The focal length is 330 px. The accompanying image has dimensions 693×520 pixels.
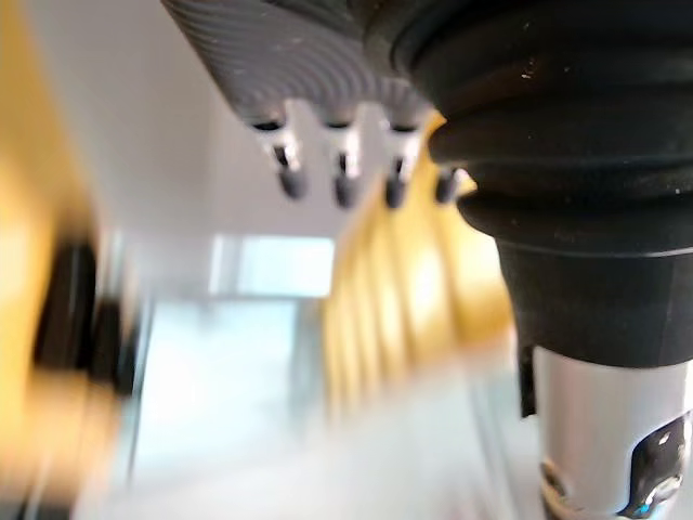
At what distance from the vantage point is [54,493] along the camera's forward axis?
0.839ft

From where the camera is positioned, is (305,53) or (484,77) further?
(305,53)

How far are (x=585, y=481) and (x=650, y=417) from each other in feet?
0.059

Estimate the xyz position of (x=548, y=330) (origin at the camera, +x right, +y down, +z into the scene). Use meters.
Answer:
(0.036, 0.011, 0.061)

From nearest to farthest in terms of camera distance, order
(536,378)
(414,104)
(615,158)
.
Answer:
(615,158) < (536,378) < (414,104)

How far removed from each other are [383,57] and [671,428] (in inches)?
3.43

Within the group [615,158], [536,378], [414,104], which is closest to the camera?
[615,158]

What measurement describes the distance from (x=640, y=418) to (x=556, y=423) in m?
0.014

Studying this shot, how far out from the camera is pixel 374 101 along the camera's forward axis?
4.05 inches

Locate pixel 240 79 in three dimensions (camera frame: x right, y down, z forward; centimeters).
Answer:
(-3.6, -5.9, 10.2)

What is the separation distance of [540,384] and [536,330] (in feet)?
0.042

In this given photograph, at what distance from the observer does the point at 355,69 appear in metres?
0.089

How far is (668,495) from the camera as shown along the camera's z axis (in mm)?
62

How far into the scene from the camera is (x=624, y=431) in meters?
0.057

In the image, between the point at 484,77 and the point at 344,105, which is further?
the point at 344,105

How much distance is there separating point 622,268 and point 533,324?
1.8 centimetres

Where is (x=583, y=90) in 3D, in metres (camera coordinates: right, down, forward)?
(0.032, -0.025, 0.046)

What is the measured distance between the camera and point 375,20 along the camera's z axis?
2.45 inches

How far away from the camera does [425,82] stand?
0.067 metres

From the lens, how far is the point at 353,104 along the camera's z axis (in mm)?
106

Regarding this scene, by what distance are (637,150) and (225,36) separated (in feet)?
0.292

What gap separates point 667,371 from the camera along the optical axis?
0.054 m

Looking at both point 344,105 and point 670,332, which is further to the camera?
point 344,105
